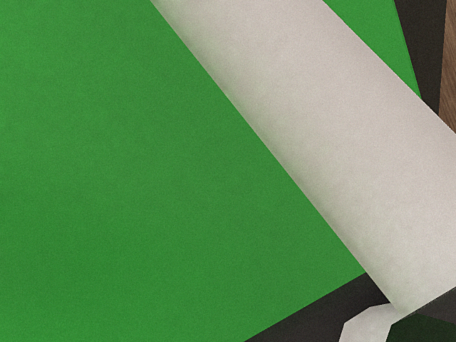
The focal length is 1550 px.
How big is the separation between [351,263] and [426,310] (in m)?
0.409

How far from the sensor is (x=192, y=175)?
95.5 cm

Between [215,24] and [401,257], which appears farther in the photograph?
[215,24]

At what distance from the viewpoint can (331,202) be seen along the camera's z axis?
0.577 metres

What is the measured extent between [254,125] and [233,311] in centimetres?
23.8

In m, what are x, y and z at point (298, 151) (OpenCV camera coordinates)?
(0.027, -0.008, 0.599)

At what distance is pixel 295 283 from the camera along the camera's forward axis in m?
0.876

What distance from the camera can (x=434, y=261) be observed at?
51.9cm

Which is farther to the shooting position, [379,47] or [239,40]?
[379,47]

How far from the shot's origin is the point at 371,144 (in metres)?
0.567

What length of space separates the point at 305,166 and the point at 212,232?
1.057 feet

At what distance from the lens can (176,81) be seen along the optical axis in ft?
3.391

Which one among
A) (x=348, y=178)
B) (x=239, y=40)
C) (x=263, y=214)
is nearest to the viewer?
(x=348, y=178)

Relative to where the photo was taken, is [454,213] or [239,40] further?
[239,40]

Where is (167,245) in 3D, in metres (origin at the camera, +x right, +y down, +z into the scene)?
(-0.036, 0.043, 0.905)

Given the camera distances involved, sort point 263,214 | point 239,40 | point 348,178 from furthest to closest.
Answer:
point 263,214 > point 239,40 > point 348,178

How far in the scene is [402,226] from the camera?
0.537 metres

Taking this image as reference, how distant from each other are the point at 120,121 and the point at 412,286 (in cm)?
49.7

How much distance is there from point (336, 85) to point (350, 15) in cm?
50.1

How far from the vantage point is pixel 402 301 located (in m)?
0.534

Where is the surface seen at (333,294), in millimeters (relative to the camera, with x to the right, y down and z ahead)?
(42, 49, 611)

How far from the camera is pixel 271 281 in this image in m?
0.878
